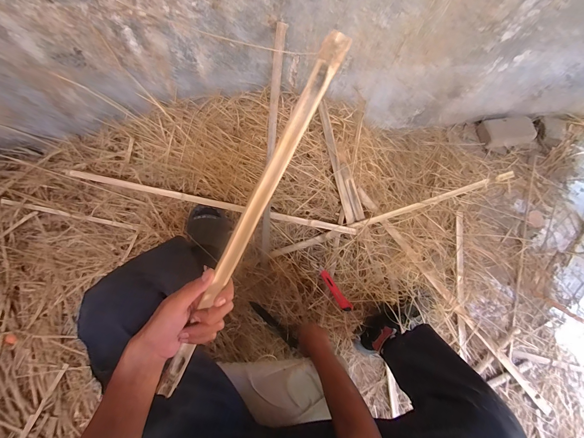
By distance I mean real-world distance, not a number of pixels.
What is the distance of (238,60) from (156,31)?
0.210 metres

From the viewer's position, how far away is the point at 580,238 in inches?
41.30

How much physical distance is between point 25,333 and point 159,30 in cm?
94.1

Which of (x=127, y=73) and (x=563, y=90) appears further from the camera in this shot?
(x=563, y=90)

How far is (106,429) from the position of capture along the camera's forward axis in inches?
13.76

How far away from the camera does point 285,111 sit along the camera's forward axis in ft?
2.802

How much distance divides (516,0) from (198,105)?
0.906 metres

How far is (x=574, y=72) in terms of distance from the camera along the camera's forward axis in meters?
0.964

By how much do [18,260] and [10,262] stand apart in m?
0.018

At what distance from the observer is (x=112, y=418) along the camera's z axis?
35.2 cm

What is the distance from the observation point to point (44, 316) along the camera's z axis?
2.785ft

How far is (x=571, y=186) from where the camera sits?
112.1 centimetres

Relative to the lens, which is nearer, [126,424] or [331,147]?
[126,424]

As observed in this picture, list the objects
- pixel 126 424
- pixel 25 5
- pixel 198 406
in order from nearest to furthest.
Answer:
pixel 126 424 → pixel 198 406 → pixel 25 5

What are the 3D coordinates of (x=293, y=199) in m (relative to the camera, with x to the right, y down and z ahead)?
(0.006, -0.063, 0.892)

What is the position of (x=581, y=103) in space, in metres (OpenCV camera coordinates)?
(1.162, -0.466, 1.116)

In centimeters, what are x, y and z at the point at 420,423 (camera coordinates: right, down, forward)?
(20.3, 32.6, 44.1)

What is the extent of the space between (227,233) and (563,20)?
113.3 cm

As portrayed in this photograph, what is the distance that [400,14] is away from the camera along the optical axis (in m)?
0.706

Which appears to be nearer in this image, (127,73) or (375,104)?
(127,73)

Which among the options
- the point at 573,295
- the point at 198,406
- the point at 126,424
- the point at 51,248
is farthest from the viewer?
the point at 573,295

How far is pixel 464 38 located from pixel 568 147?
2.586ft

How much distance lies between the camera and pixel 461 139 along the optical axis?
115.3 cm
